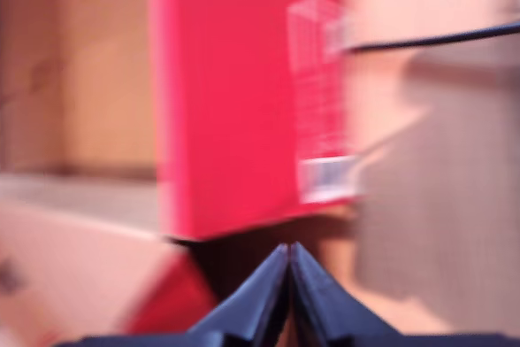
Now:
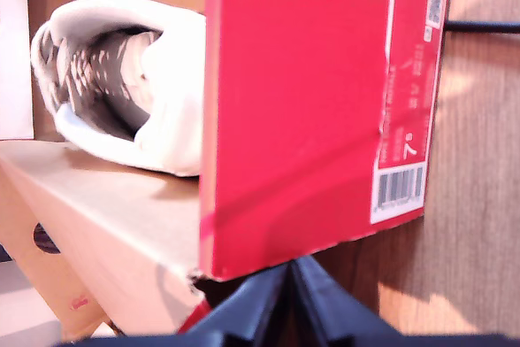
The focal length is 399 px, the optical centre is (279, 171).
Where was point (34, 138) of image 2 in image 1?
out of view
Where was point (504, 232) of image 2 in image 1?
[418, 206]
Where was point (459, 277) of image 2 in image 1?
[388, 249]
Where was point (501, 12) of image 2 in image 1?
[399, 33]
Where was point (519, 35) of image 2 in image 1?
[414, 50]
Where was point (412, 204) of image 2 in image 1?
[345, 191]
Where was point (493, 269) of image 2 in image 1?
[413, 238]
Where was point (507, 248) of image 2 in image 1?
[421, 219]
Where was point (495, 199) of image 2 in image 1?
[409, 180]
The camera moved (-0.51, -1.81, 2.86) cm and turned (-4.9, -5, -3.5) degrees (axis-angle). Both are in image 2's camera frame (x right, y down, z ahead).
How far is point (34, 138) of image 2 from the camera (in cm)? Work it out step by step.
Same point in image 1: out of view, so can't triangulate
Estimated depth ≈ 35.6 cm
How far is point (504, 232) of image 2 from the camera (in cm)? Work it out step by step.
Same point in image 1: (418, 206)
Lens distortion: small
Corrected for the turn = (418, 206) rotated by (4.9, 5, 3.5) degrees = (456, 182)
Disparity in y = 182 - 232 = -50 px
Pixels from centre = 182 - 171 = 11 px
Depth = (focal length * move down - pixels from centre * move ahead) / disparity = (399 * (-1.81) - 11 * 2.86) / (-50) = (-722.19 - 31.46) / (-50) = -753.65 / (-50) = 15.1 cm
